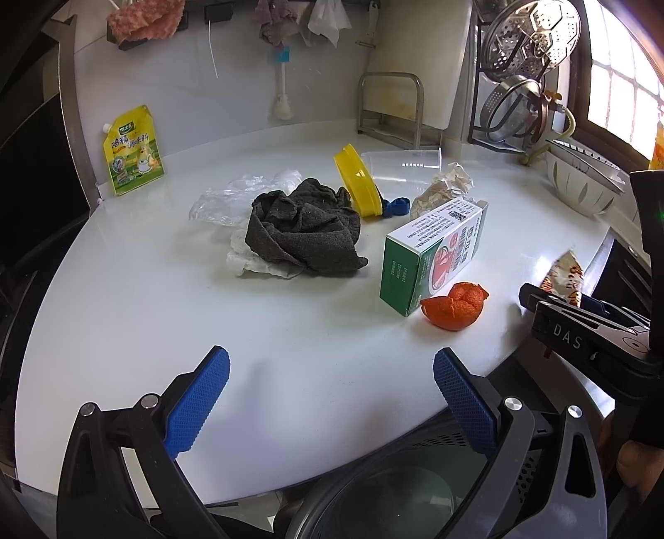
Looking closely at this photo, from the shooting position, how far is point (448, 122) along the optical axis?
35.4 centimetres

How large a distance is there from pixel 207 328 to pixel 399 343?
0.127 meters

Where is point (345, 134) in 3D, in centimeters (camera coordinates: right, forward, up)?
(3.3, 57.0, 36.2)

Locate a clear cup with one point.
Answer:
(403, 166)

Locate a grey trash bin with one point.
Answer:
(394,489)

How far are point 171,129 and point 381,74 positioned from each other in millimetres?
463

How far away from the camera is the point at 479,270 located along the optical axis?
195 mm

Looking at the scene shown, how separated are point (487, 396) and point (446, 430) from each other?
148 millimetres

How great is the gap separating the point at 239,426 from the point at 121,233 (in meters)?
0.322

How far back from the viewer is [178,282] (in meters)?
0.190

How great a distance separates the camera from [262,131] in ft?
1.609

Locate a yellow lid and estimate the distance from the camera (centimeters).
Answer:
(357, 180), 20.6 centimeters

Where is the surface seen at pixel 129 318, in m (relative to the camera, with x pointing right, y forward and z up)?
(-0.167, 0.159, -0.034)

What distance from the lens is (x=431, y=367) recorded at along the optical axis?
13.5 centimetres

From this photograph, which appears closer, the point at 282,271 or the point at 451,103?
the point at 282,271

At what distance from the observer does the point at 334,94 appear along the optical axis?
496mm

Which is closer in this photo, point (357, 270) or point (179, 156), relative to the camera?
point (357, 270)

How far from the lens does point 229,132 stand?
1.514ft

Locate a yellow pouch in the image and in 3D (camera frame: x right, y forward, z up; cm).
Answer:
[133,154], at (-41.7, 36.3, 25.9)

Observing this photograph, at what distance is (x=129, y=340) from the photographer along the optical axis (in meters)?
0.144

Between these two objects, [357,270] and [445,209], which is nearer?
[445,209]

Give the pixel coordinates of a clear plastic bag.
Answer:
(233,199)

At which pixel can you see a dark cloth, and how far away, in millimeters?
(303, 232), 171 millimeters
